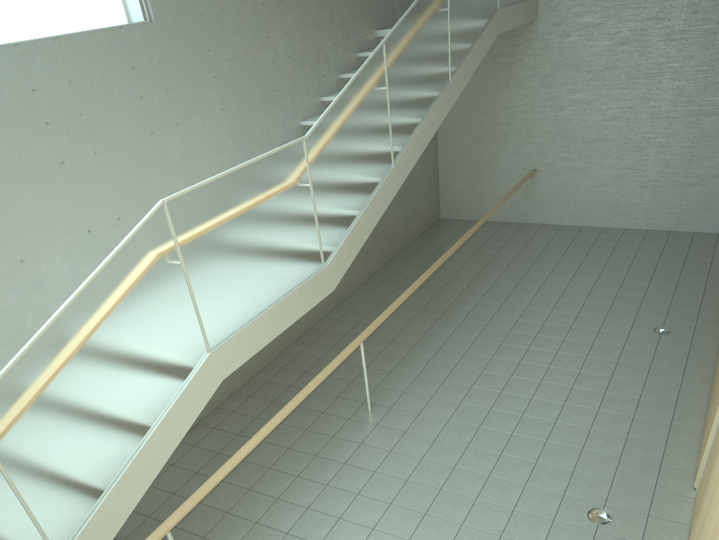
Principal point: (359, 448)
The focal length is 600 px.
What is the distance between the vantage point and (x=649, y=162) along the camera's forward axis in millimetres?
8707

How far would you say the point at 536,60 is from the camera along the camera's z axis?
28.4 ft

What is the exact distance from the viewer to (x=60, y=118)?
4.42 metres

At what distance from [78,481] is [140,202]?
293 cm

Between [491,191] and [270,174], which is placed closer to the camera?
[270,174]

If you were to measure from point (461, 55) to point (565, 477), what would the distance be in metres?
4.82

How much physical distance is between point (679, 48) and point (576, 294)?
3496 mm

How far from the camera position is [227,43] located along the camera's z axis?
5633 millimetres

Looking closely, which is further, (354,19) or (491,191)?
(491,191)

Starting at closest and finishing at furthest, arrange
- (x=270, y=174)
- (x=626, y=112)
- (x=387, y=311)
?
1. (x=270, y=174)
2. (x=387, y=311)
3. (x=626, y=112)

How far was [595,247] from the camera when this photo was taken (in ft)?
29.3

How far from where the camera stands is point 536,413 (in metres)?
5.87

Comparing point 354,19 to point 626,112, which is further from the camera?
point 626,112

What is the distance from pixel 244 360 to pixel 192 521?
1.63 m

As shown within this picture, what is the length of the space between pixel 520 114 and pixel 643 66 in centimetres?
174

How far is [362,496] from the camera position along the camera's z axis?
5226 mm

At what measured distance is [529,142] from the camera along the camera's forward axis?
9320 millimetres

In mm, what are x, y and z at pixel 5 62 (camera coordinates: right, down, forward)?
(-2382, -2591, 4011)

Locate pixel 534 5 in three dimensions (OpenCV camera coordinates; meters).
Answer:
(2.39, -6.03, 8.14)

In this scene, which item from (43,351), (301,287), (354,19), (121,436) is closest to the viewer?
(43,351)

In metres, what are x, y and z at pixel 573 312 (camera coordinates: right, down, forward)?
(2.66, -1.69, 7.41)

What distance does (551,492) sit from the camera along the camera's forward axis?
16.4 feet

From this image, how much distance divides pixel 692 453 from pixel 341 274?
11.3 feet
